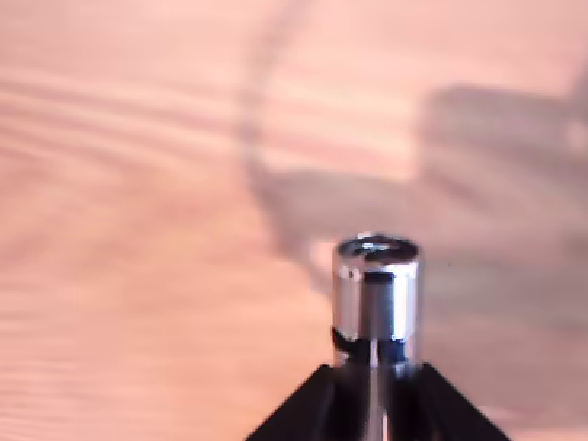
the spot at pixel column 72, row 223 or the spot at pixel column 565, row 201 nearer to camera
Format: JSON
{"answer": "spot at pixel column 565, row 201"}
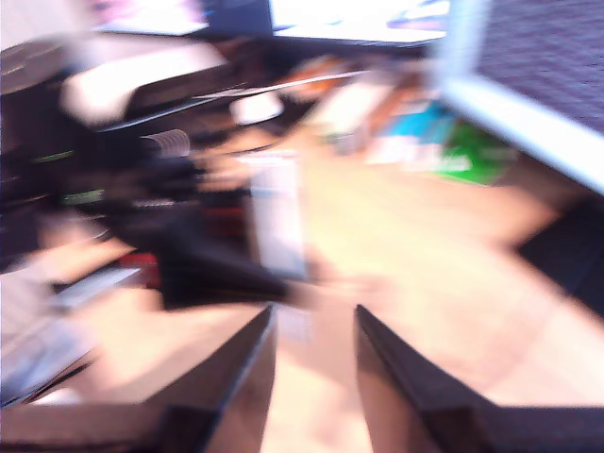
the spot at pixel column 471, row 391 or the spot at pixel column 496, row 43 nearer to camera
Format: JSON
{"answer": "spot at pixel column 471, row 391"}
